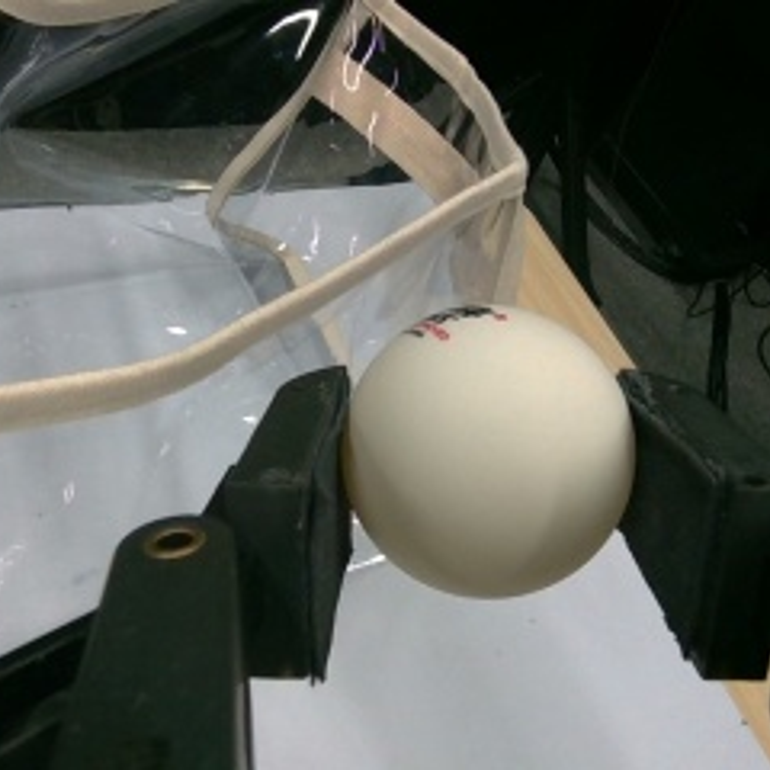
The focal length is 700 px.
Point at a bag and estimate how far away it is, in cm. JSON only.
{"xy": [155, 200], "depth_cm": 39.2}
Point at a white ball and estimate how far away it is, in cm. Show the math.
Location: (489, 428)
Endpoints: (344, 450), (633, 450)
Size in the image = 633 − 344 = 289 px
True size ≈ 3.6 cm
Distance from the camera = focal length × true size ÷ size in the image = 700 × 3.6 ÷ 289 = 8.7 cm
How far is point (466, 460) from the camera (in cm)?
8.1
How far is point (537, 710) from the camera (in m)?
0.323
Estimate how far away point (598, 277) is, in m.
1.519
